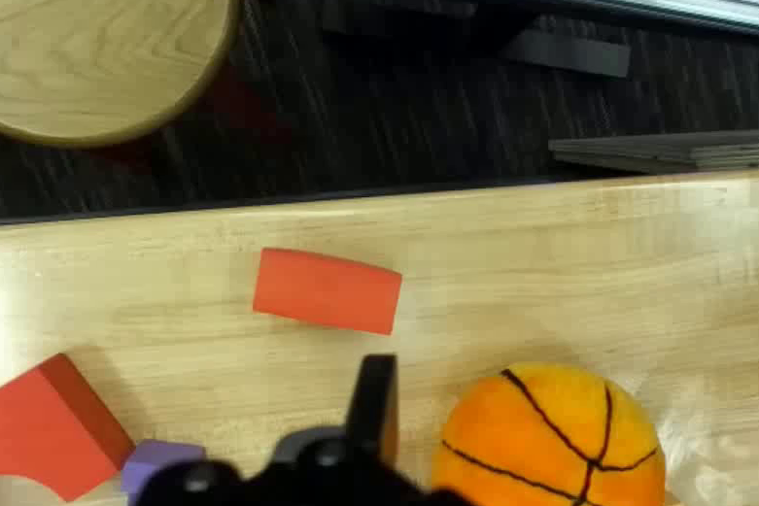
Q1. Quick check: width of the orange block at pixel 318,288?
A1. 0.041 metres.

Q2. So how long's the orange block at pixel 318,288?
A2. 0.082 metres.

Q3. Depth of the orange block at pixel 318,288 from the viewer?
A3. 0.420 metres.

